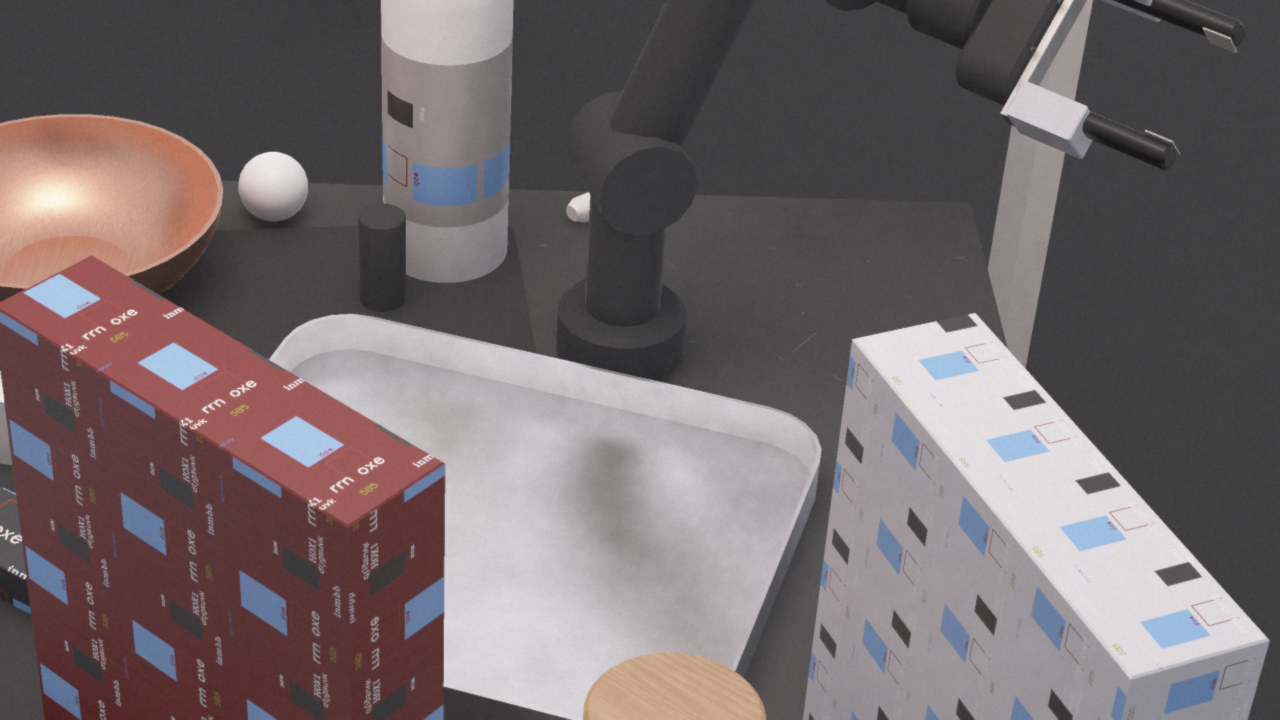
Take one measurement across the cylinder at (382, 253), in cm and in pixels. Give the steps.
Actual size ≈ 6.5 cm
Edges: (382, 203), (382, 311)
Size in the image = 311 − 203 = 108 px
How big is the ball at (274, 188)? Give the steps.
Actual size ≈ 4.2 cm
Edges: (248, 162), (297, 211)
Size in the image = √((297 − 248)² + (211 − 162)²) = 69 px
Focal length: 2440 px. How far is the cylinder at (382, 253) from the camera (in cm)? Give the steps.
Distance from the camera = focal length × actual size / size in the image = 2440 × 6.5 / 108 = 146.9 cm
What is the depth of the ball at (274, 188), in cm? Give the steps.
Distance from the camera = focal length × actual size / size in the image = 2440 × 4.2 / 69 = 148.5 cm
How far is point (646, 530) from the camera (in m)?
1.29
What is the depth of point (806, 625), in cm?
124.3
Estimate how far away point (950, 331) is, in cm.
94.6
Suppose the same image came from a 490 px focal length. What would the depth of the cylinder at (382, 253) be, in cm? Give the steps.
Distance from the camera = focal length × actual size / size in the image = 490 × 6.5 / 108 = 29.5 cm
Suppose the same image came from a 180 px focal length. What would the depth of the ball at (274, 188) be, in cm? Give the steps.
Distance from the camera = focal length × actual size / size in the image = 180 × 4.2 / 69 = 11.0 cm
